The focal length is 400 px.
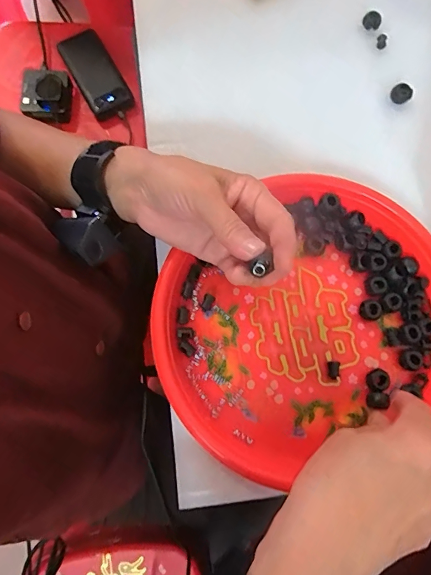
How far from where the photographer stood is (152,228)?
0.973 ft

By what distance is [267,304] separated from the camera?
337 millimetres

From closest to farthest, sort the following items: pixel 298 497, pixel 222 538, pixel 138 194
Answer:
pixel 298 497 < pixel 138 194 < pixel 222 538

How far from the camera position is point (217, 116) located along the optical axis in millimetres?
384

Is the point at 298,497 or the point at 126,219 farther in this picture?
the point at 126,219

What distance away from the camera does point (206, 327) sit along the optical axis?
0.33 metres

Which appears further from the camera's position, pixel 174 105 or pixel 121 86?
pixel 121 86

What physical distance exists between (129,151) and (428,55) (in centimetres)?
31.1

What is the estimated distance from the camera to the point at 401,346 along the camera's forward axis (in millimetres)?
330

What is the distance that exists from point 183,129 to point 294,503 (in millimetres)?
315

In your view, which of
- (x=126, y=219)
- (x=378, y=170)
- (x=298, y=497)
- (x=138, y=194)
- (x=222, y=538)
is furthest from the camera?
(x=222, y=538)

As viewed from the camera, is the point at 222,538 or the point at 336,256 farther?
the point at 222,538

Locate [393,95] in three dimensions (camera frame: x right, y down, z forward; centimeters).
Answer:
(16.9, -18.2, 38.3)

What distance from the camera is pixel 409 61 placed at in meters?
0.39

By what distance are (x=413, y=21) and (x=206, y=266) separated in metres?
0.33

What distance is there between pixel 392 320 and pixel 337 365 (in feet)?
0.20

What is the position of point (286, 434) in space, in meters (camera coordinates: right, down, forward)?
(0.056, 0.115, 0.317)

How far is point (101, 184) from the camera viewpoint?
0.999ft

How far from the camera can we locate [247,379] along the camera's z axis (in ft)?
1.06

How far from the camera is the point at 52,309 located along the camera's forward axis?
0.30 metres

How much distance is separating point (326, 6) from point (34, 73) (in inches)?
18.68

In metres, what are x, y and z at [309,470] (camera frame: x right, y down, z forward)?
(0.051, 0.100, 0.220)

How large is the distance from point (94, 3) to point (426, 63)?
783mm
